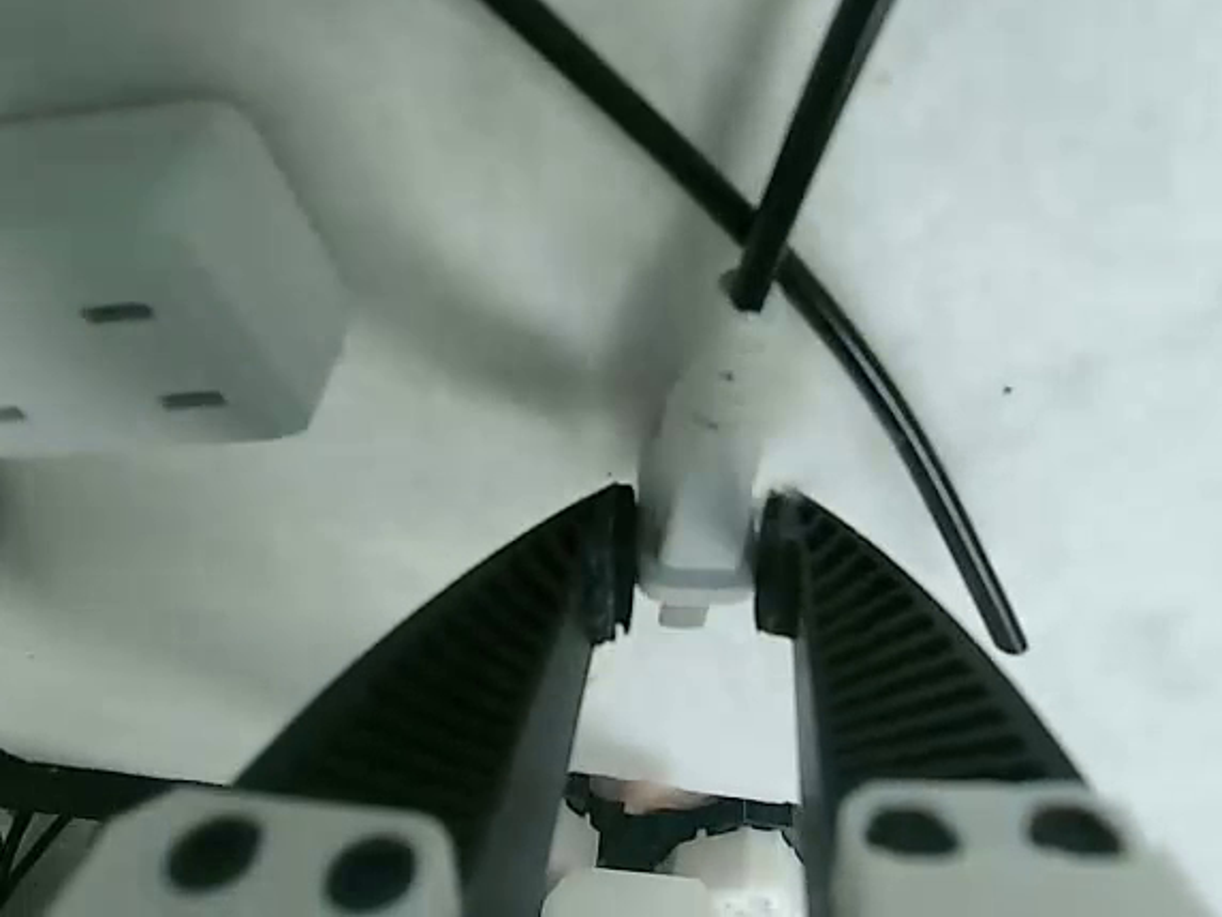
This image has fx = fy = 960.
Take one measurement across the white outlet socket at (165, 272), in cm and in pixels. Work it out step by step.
True size ≈ 3.2 cm
Opposite edges: (154, 108), (178, 440)
Size in pixels = √((178 − 154)² + (440 − 108)²) = 333 px
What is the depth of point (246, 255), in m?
0.089
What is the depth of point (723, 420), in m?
0.111
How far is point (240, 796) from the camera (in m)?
0.077
